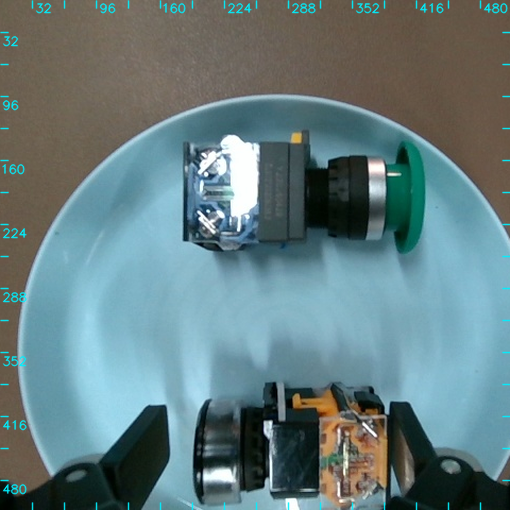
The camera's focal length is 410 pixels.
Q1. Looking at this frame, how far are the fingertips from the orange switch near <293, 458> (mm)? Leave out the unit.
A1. 28

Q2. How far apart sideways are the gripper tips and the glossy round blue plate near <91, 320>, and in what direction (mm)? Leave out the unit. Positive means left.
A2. 73

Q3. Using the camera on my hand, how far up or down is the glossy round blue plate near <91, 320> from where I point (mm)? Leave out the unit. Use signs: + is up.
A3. 39

